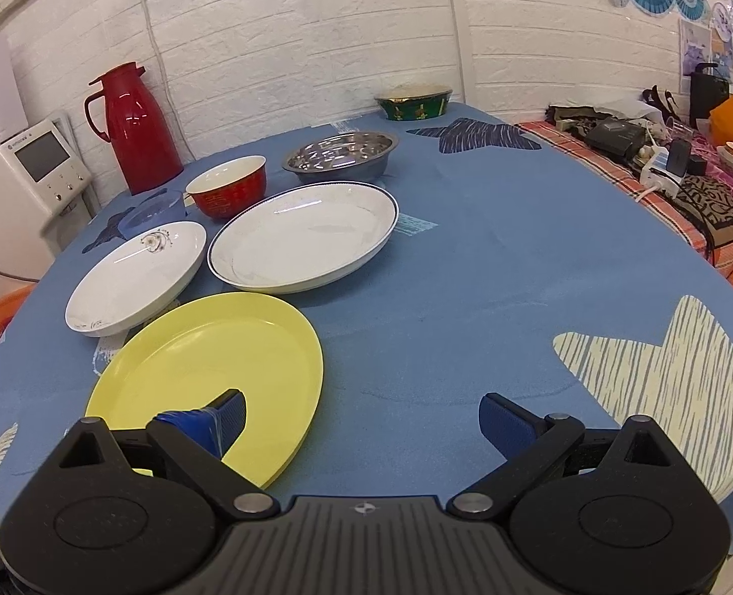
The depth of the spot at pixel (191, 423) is 9 cm.
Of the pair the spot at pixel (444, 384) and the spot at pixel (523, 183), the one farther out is the spot at pixel (523, 183).
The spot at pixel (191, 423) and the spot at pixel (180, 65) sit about 87 cm from each other.
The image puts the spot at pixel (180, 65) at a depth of 65 cm.
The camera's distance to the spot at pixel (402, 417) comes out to 20 cm.
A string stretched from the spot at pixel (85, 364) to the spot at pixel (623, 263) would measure 49 cm.
